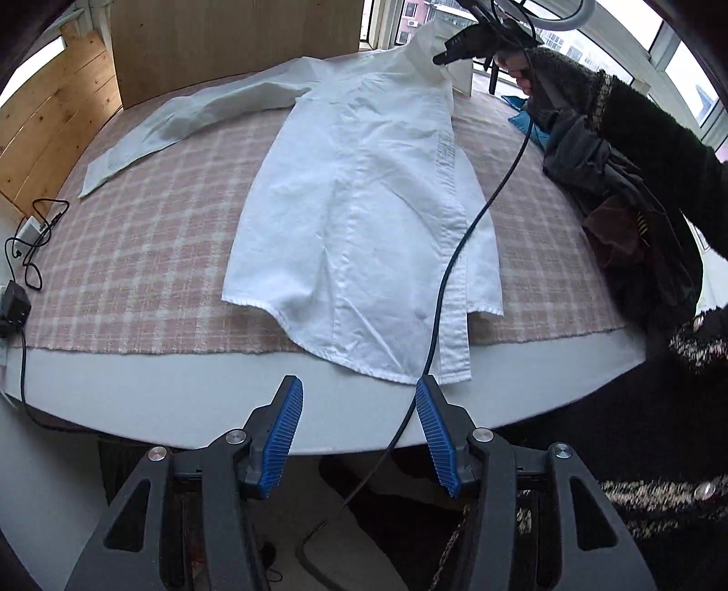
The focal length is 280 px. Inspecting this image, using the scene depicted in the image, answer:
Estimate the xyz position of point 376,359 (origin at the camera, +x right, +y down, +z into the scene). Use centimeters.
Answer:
(1.4, 4.1, 21.8)

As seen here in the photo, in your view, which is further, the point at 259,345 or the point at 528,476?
the point at 259,345

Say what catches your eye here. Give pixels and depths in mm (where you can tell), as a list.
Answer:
- table (182, 387): 193 mm
- black cable (455, 255)
- pink checked cloth (150, 255): 230 mm

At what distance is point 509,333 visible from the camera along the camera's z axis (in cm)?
24.1

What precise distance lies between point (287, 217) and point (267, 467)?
0.22 metres

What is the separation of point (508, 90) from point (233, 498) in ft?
2.91

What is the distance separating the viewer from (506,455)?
64 millimetres

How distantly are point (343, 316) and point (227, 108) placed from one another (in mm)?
384

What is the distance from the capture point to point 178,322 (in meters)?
0.21

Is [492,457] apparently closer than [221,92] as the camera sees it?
Yes

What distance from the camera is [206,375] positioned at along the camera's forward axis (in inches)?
7.86

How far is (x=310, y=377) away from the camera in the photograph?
211 millimetres

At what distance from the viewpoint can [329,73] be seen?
36.9cm

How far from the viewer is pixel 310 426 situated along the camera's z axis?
0.20 metres

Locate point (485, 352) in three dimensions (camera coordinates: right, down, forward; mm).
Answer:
(114, 41, 232)

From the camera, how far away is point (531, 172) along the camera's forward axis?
0.34 meters

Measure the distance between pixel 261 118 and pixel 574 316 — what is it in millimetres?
491

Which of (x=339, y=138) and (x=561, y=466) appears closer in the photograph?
(x=561, y=466)
